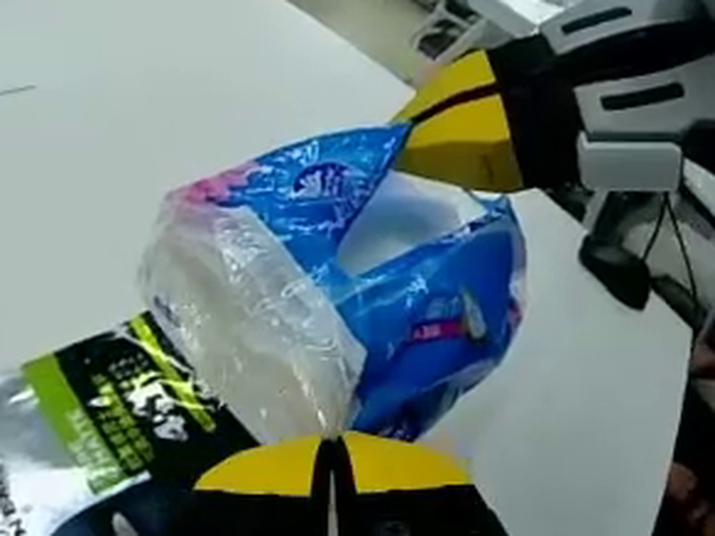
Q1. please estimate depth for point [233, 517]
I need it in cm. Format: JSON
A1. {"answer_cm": 7.4}

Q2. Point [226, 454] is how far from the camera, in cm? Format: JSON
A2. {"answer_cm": 22.7}

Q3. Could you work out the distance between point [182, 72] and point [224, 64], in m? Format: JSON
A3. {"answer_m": 0.055}

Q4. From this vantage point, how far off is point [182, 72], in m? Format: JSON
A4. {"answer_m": 0.440}

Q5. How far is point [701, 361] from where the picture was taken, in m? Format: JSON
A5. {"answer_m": 0.742}

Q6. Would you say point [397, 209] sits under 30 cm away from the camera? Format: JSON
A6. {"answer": true}

